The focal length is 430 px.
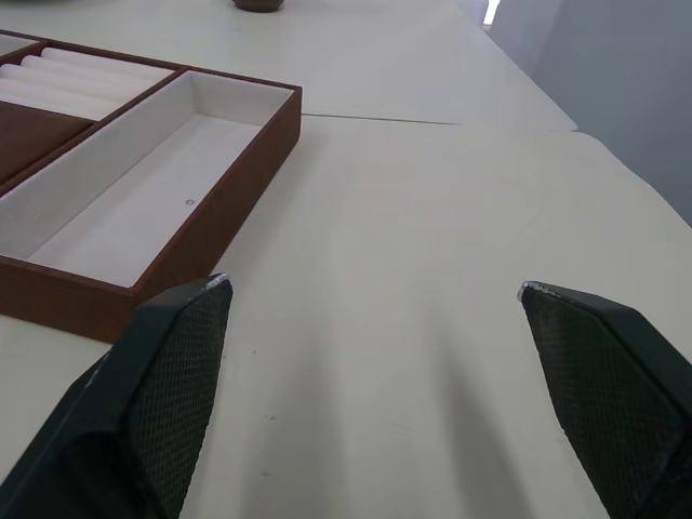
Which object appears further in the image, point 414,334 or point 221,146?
point 221,146

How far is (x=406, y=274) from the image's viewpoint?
170 mm

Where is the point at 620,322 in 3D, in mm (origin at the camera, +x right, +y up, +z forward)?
(47, -10, 71)

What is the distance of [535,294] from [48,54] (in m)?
0.28

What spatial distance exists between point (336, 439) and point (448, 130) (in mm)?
222

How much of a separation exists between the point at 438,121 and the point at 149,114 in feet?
0.60

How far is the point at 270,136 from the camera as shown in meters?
0.19

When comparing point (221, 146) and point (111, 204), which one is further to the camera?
point (221, 146)

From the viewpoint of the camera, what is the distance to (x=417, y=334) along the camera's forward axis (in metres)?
0.15

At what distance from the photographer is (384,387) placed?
13.3 cm

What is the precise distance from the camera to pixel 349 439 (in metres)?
0.12

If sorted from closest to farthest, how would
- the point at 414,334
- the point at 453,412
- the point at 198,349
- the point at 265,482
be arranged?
the point at 198,349
the point at 265,482
the point at 453,412
the point at 414,334

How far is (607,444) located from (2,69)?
29.0 cm

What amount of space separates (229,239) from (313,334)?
5.5 centimetres

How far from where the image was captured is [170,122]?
0.711 ft

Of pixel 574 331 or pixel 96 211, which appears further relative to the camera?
pixel 96 211

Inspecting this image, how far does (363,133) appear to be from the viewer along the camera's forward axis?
0.26m

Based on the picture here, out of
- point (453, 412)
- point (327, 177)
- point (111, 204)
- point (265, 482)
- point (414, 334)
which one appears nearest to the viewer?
point (265, 482)

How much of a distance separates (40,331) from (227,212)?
72mm

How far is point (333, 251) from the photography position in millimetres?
176

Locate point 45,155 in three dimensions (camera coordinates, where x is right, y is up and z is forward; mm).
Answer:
(-112, 41, 156)

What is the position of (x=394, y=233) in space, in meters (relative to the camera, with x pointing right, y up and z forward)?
(0.022, 0.014, 0.189)

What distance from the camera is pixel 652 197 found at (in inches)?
9.69
